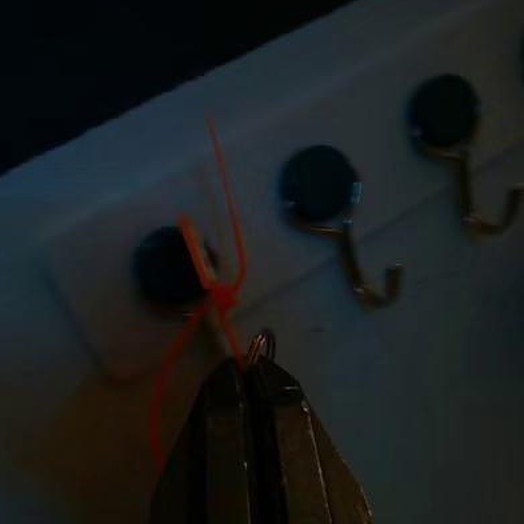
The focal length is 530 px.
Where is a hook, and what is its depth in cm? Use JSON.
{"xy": [320, 187], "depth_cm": 13.4}
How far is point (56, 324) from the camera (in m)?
0.12
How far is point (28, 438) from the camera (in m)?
0.12
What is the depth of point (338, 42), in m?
0.14
